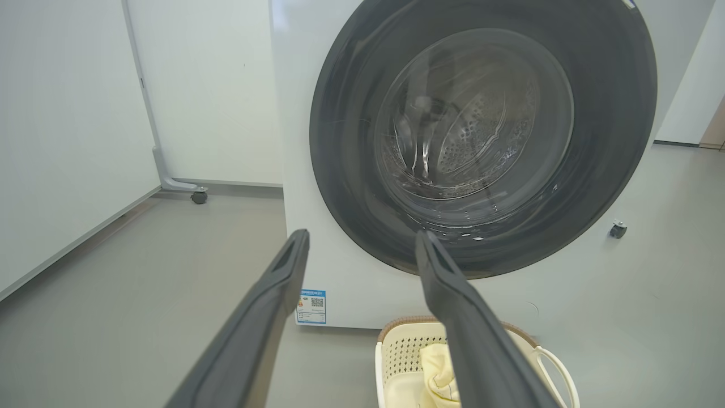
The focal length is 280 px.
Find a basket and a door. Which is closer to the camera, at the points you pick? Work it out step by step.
Basket: pixel (397, 351), depth ≈ 52.3 cm
Door: pixel (350, 113), depth ≈ 39.7 cm
Comparison: 39.7 < 52.3
Closer to the camera: door
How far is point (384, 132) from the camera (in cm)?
44.2
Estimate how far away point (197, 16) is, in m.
0.912
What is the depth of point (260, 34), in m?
0.939
